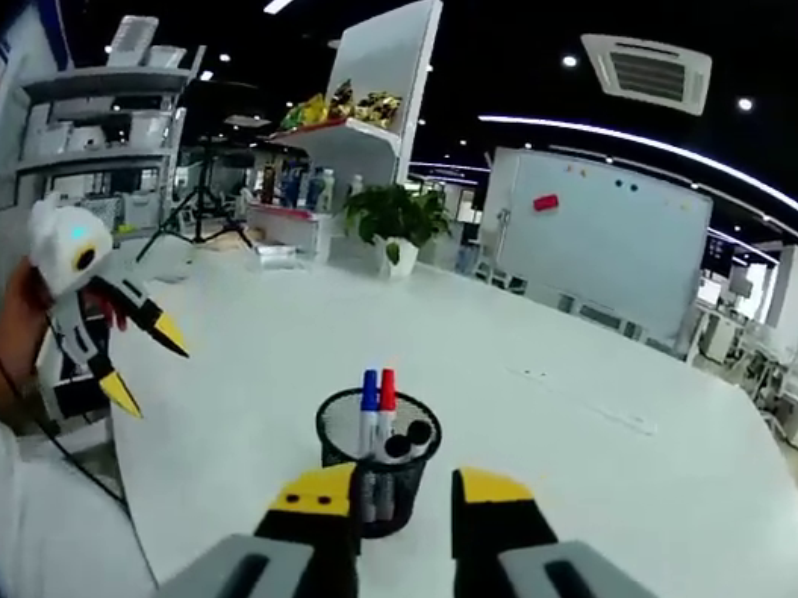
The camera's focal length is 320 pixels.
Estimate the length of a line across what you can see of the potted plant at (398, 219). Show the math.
Actual size: about 26.8 cm
Edge pixels: (370, 243), (433, 191)
Size in pixels = sqrt((433 - 370)^2 + (243 - 191)^2) = 82 px
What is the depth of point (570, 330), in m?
0.828
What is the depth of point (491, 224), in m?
5.062
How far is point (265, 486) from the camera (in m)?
0.233
